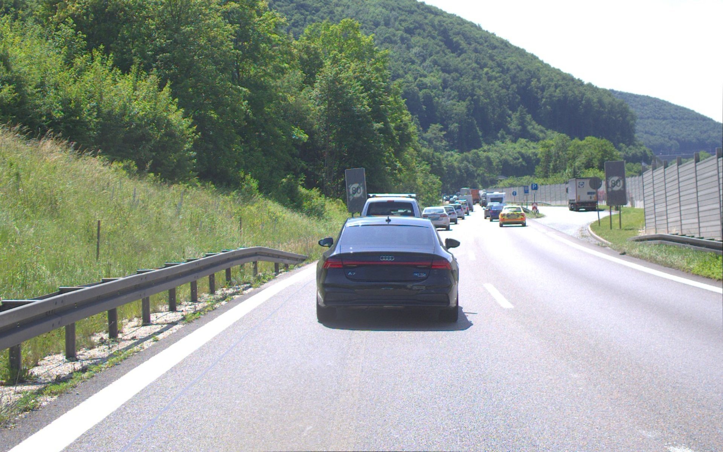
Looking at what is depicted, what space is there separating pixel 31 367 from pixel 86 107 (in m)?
42.6

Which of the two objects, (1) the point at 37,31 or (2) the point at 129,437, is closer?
(2) the point at 129,437

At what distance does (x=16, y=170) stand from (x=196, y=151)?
27505 mm

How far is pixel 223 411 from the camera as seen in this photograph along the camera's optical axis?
9716mm

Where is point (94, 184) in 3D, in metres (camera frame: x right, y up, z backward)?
(-6.89, 0.97, -33.59)

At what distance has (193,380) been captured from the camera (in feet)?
37.6

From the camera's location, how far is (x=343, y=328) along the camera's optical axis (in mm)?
16423

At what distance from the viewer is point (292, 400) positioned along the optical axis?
1018 centimetres

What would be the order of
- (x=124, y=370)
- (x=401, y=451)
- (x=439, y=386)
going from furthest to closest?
(x=124, y=370) > (x=439, y=386) > (x=401, y=451)

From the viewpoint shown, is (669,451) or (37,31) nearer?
(669,451)

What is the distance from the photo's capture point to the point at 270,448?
8196mm

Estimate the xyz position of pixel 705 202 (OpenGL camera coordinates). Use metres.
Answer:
(11.57, 0.62, -43.11)

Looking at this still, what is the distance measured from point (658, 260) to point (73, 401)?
27.8m

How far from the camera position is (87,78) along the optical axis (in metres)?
55.6

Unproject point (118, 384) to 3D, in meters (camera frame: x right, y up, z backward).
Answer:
(-2.07, -1.39, -11.06)

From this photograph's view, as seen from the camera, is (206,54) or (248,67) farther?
(248,67)

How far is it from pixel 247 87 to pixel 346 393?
5719cm

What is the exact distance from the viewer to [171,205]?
134ft

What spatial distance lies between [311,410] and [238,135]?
2204 inches

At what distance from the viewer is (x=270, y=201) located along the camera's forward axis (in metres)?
64.9

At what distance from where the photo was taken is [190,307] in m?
20.2

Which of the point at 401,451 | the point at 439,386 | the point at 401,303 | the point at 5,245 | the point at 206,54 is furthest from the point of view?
the point at 206,54

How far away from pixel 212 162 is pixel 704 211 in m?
27.7
